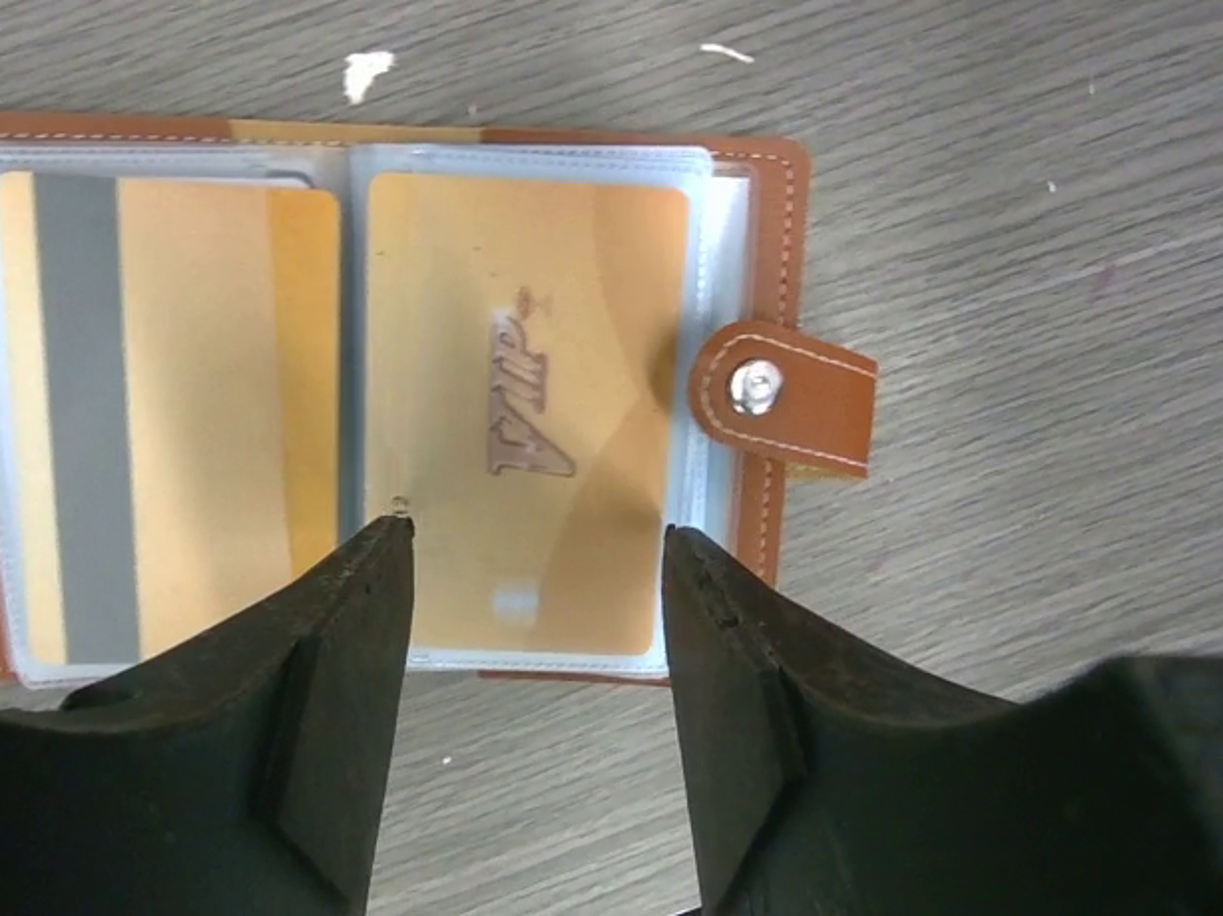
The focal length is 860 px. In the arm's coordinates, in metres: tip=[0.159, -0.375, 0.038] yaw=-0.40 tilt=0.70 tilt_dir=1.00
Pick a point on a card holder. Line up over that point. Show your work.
Card holder: at (251, 447)
Going straight down, the gripper lands at: (528, 534)
Gap right in the image: about -0.048 m
Gap up in the image: about 0.017 m
Image right, in the arm's axes = (cos(yaw), sin(yaw)) = (cos(-0.40), sin(-0.40)) = (0.921, -0.389)
Image up, in the arm's axes = (-sin(yaw), cos(yaw)) = (0.389, 0.921)
Move = gap right * image right + gap up * image up = -0.048 * (0.921, -0.389) + 0.017 * (0.389, 0.921) = (-0.038, 0.034) m
Target = tip + move = (0.159, -0.375) + (-0.038, 0.034) = (0.121, -0.341) m
Length of the move = sqrt((-0.038)^2 + 0.034^2) = 0.051 m
Lined up before moving (within 0.02 m)? 0.051 >= 0.02, so no
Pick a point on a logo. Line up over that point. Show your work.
Logo: at (520, 449)
Going straight down, the gripper lands at: (528, 534)
Gap right in the image: about -0.001 m
Gap up in the image: about 0.016 m
Image right, in the arm's axes = (cos(yaw), sin(yaw)) = (cos(-0.40), sin(-0.40)) = (0.921, -0.389)
Image up, in the arm's axes = (-sin(yaw), cos(yaw)) = (0.389, 0.921)
Move = gap right * image right + gap up * image up = -0.001 * (0.921, -0.389) + 0.016 * (0.389, 0.921) = (0.005, 0.015) m
Target = tip + move = (0.159, -0.375) + (0.005, 0.015) = (0.164, -0.360) m
Length of the move = sqrt(0.005^2 + 0.015^2) = 0.016 m
Lined up before moving (within 0.02 m)? 0.016 < 0.02, so yes
